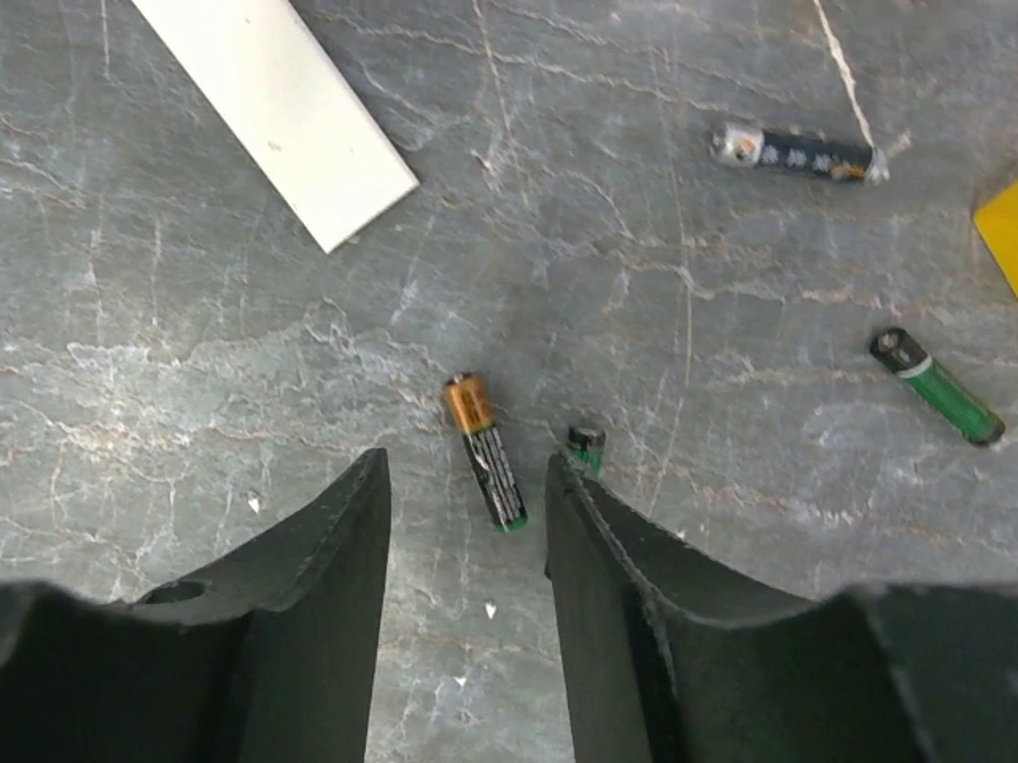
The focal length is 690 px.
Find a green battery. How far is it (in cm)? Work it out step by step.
Position in the image: (893, 345)
Opposite edges: (878, 333), (997, 441)
Size in the image = √((997 − 878)² + (441 − 333)²) = 161 px
Real size ≈ 4.4 cm
Distance = focal length × real size ÷ size in the image = 690 × 4.4 ÷ 161 = 18.9 cm
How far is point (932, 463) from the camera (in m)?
0.194
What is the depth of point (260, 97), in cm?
16.1
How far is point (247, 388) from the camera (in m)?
0.178
